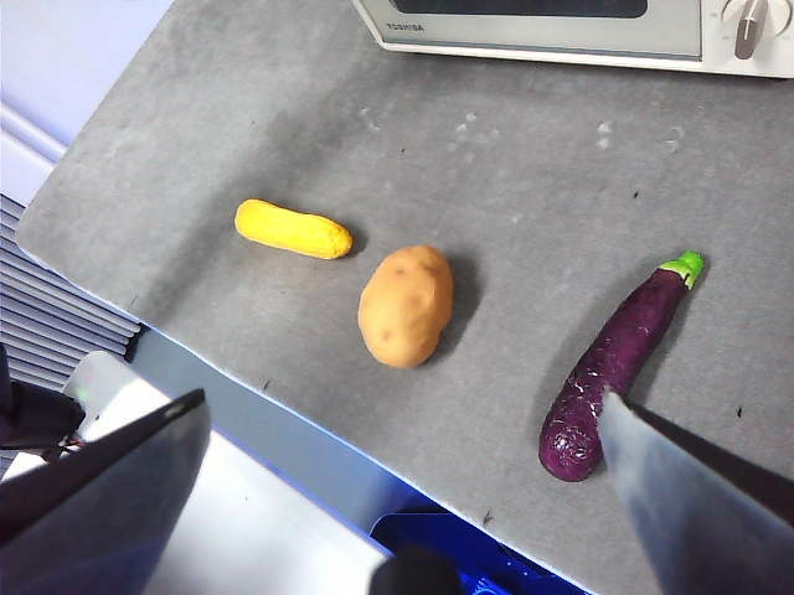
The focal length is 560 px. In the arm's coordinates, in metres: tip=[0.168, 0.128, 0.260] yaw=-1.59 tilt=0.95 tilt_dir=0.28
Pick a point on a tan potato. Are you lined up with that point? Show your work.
Tan potato: pixel (405, 306)
Spot straight below the gripper: (563, 533)
Error right in the picture ≈ -0.081 m
Error up in the picture ≈ 0.139 m
Picture right, in the arm's axes = (cos(yaw), sin(yaw)) = (cos(-1.59), sin(-1.59)) = (-0.019, -1.000)
Picture up, in the arm's axes = (-sin(yaw), cos(yaw)) = (1.000, -0.019)
Move = error right * picture right + error up * picture up = -0.081 * (-0.019, -1.000) + 0.139 * (1.000, -0.019) = (0.141, 0.078) m
Target = tip + move = (0.168, 0.128) + (0.141, 0.078) = (0.309, 0.206) m
Length of the move = sqrt(0.141^2 + 0.078^2) = 0.161 m
Lined up (within 0.02 m)? 0.161 >= 0.02, so no
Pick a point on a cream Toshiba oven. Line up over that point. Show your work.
Cream Toshiba oven: pixel (560, 26)
Spot straight below the gripper: (563, 533)
Error right in the picture ≈ 0.052 m
Error up in the picture ≈ 0.338 m
Picture right, in the arm's axes = (cos(yaw), sin(yaw)) = (cos(-1.59), sin(-1.59)) = (-0.019, -1.000)
Picture up, in the arm's axes = (-sin(yaw), cos(yaw)) = (1.000, -0.019)
Move = error right * picture right + error up * picture up = 0.052 * (-0.019, -1.000) + 0.338 * (1.000, -0.019) = (0.337, -0.058) m
Target = tip + move = (0.168, 0.128) + (0.337, -0.058) = (0.505, 0.070) m
Length of the move = sqrt(0.337^2 + (-0.058)^2) = 0.342 m
Already lined up (within 0.02 m)? 0.342 >= 0.02, so no
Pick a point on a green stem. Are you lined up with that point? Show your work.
Green stem: pixel (686, 264)
Spot straight below the gripper: (563, 533)
Error right in the picture ≈ 0.098 m
Error up in the picture ≈ 0.148 m
Picture right, in the arm's axes = (cos(yaw), sin(yaw)) = (cos(-1.59), sin(-1.59)) = (-0.019, -1.000)
Picture up, in the arm's axes = (-sin(yaw), cos(yaw)) = (1.000, -0.019)
Move = error right * picture right + error up * picture up = 0.098 * (-0.019, -1.000) + 0.148 * (1.000, -0.019) = (0.146, -0.101) m
Target = tip + move = (0.168, 0.128) + (0.146, -0.101) = (0.314, 0.027) m
Length of the move = sqrt(0.146^2 + (-0.101)^2) = 0.178 m
Lined up (within 0.02 m)? 0.178 >= 0.02, so no
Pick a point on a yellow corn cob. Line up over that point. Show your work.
Yellow corn cob: pixel (294, 228)
Spot straight below the gripper: (563, 533)
Error right in the picture ≈ -0.194 m
Error up in the picture ≈ 0.249 m
Picture right, in the arm's axes = (cos(yaw), sin(yaw)) = (cos(-1.59), sin(-1.59)) = (-0.019, -1.000)
Picture up, in the arm's axes = (-sin(yaw), cos(yaw)) = (1.000, -0.019)
Move = error right * picture right + error up * picture up = -0.194 * (-0.019, -1.000) + 0.249 * (1.000, -0.019) = (0.253, 0.189) m
Target = tip + move = (0.168, 0.128) + (0.253, 0.189) = (0.421, 0.317) m
Length of the move = sqrt(0.253^2 + 0.189^2) = 0.316 m
Already lined up (within 0.02 m)? 0.316 >= 0.02, so no
